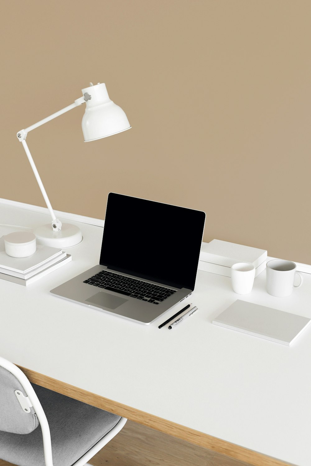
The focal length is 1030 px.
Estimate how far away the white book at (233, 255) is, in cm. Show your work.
Opposite edges: (201, 247), (265, 261)
Actual span parallel to the image plane: about 21.0 cm
Span in pixels = sqrt((265 - 201)^2 + (261 - 247)^2) = 66 px
Depth = focal length * actual span / span in pixels = 1030 * 21.0 / 66 = 327.7 cm
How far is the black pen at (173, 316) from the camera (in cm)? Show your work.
Opposite edges: (158, 328), (191, 304)
Actual span parallel to the image plane: about 11.9 cm
Span in pixels = sqrt((191 - 158)^2 + (328 - 304)^2) = 41 px
Depth = focal length * actual span / span in pixels = 1030 * 11.9 / 41 = 299.0 cm
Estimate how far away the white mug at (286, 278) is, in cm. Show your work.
Opposite edges: (283, 259), (283, 297)
Actual span parallel to the image plane: about 11.5 cm
Span in pixels = 297 - 259 = 38 px
Depth = focal length * actual span / span in pixels = 1030 * 11.5 / 38 = 311.7 cm
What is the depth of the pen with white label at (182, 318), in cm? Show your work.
Opposite edges: (168, 329), (197, 307)
Actual span parallel to the image plane: about 10.6 cm
Span in pixels = sqrt((197 - 168)^2 + (329 - 307)^2) = 36 px
Depth = focal length * actual span / span in pixels = 1030 * 10.6 / 36 = 303.3 cm
